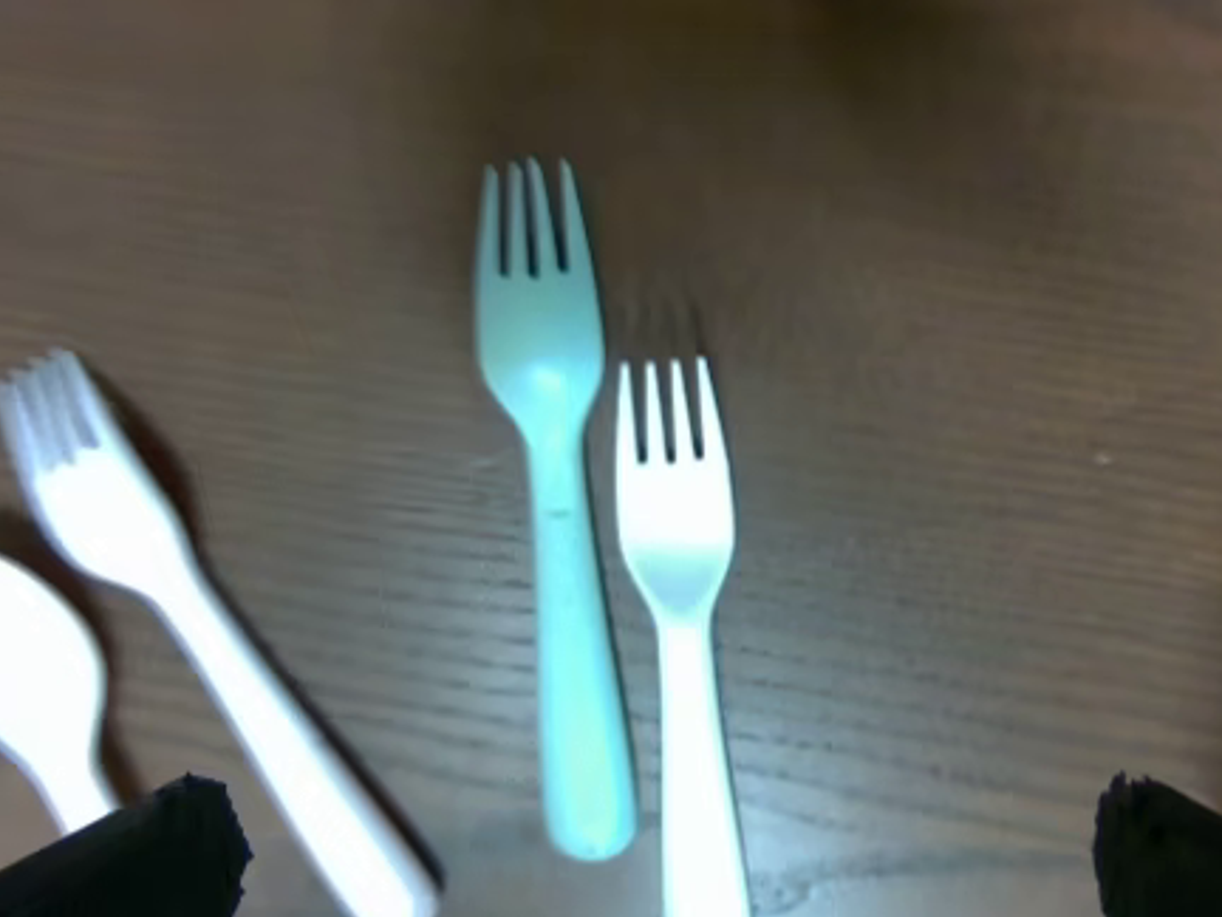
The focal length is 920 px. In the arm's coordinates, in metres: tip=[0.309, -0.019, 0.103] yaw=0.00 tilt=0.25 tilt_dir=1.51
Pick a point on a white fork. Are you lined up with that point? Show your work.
White fork: at (106, 516)
Where the gripper would land: (647, 554)
Gap right in the picture ≈ -0.120 m
Gap up in the picture ≈ 0.008 m
Picture right, in the arm's axes = (cos(yaw), sin(yaw)) = (cos(0.00), sin(0.00)) = (1.000, 0.000)
Picture up, in the arm's axes = (-sin(yaw), cos(yaw)) = (0.000, 1.000)
Move = gap right × picture right + gap up × picture up = -0.120 × (1.000, 0.000) + 0.008 × (0.000, 1.000) = (-0.120, 0.008) m
Target = tip + move = (0.309, -0.019) + (-0.120, 0.008) = (0.189, -0.011) m
Distance to move = √((-0.120)² + 0.008²) = 0.120 m
Lined up (within 0.02 m)? 0.120 ≥ 0.02, so no
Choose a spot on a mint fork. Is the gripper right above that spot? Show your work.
Mint fork: at (541, 349)
Where the gripper would land: (647, 554)
Gap right in the picture ≈ -0.022 m
Gap up in the picture ≈ 0.045 m
Picture right, in the arm's axes = (cos(yaw), sin(yaw)) = (cos(0.00), sin(0.00)) = (1.000, 0.000)
Picture up, in the arm's axes = (-sin(yaw), cos(yaw)) = (0.000, 1.000)
Move = gap right × picture right + gap up × picture up = -0.022 × (1.000, 0.000) + 0.045 × (0.000, 1.000) = (-0.022, 0.045) m
Target = tip + move = (0.309, -0.019) + (-0.022, 0.045) = (0.287, 0.026) m
Distance to move = √((-0.022)² + 0.045²) = 0.050 m
Lined up (within 0.02 m)? 0.050 ≥ 0.02, so no
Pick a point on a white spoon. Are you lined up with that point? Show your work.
White spoon: at (12, 643)
Where the gripper would land: (647, 554)
Gap right in the picture ≈ -0.146 m
Gap up in the picture ≈ -0.023 m
Picture right, in the arm's axes = (cos(yaw), sin(yaw)) = (cos(0.00), sin(0.00)) = (1.000, 0.000)
Picture up, in the arm's axes = (-sin(yaw), cos(yaw)) = (0.000, 1.000)
Move = gap right × picture right + gap up × picture up = -0.146 × (1.000, 0.000) + (-0.023) × (0.000, 1.000) = (-0.146, -0.023) m
Target = tip + move = (0.309, -0.019) + (-0.146, -0.023) = (0.163, -0.042) m
Distance to move = √((-0.146)² + (-0.023)²) = 0.148 m
Lined up (within 0.02 m)? 0.148 ≥ 0.02, so no
